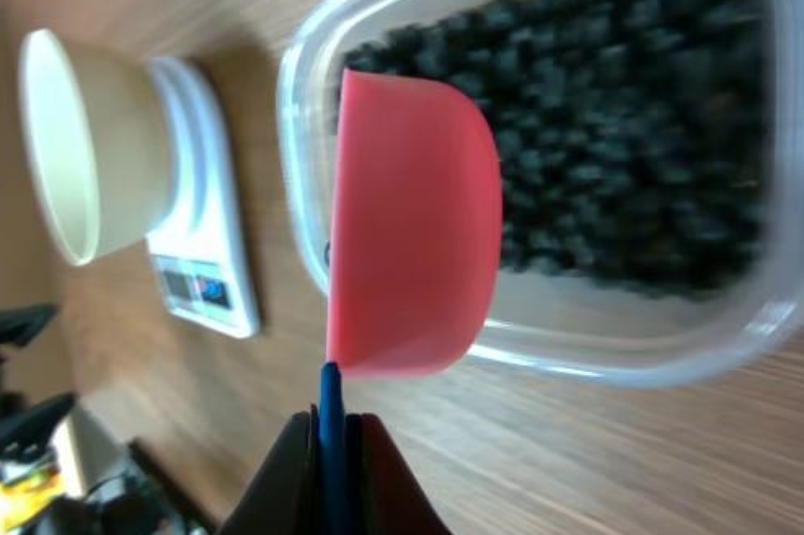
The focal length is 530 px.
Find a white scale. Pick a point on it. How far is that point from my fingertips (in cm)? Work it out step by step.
Where the fingertips would meet: pixel (337, 440), depth: about 9.5 cm
White scale: pixel (198, 248), depth: about 42.0 cm
Forward = object depth - fingertip depth = 42.0 - 9.5 = 32.5 cm
Right of the fingertips: about -11.1 cm
Down from the fingertips: about -3.2 cm
Straight-line distance = sqrt(forward^2 + right^2 + down^2) = sqrt(32.5^2 + (-11.1)^2 + (-3.2)^2) = 34.5 cm
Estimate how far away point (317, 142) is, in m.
0.206
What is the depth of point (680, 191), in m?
0.135
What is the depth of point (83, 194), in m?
0.457
